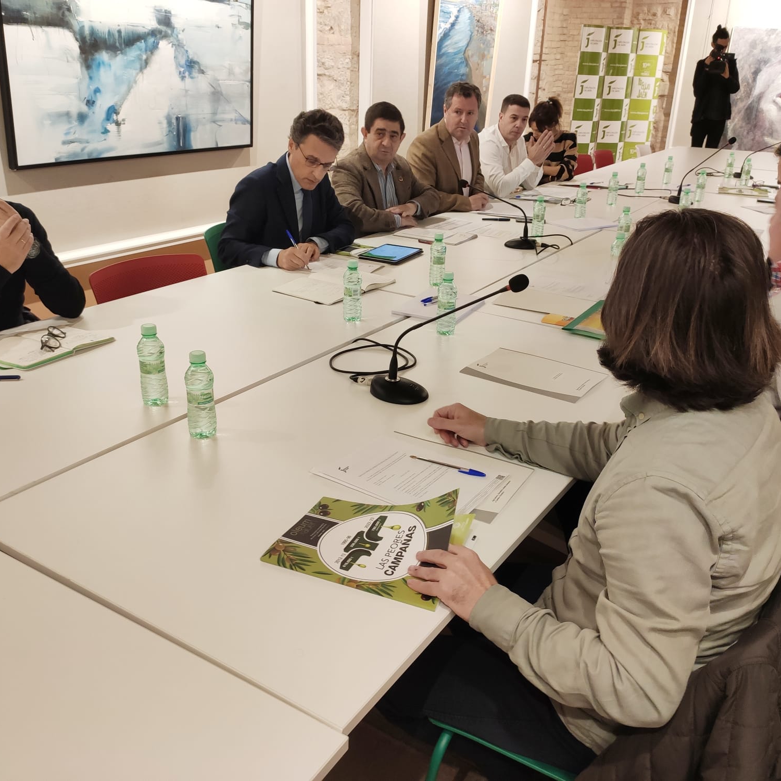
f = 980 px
> Does the gooseneck microphone at column 408, row 386 surpass 0.058 metres in width?
yes
> depth of the gooseneck microphone at column 408, row 386
In meters, please. Round it. Digits only.
1.6
